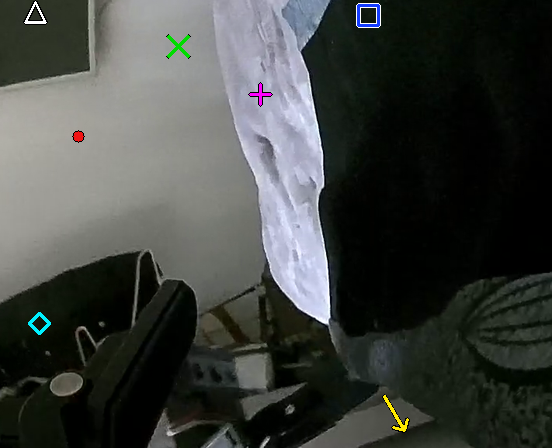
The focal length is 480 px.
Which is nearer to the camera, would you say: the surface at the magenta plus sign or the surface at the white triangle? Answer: the surface at the magenta plus sign
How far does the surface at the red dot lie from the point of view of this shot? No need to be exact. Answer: 1351 mm
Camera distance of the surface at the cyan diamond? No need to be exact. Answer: 1088 mm
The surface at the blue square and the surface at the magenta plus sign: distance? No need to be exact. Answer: 380 mm
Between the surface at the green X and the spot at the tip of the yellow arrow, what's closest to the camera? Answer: the spot at the tip of the yellow arrow
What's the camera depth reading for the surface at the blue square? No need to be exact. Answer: 297 mm
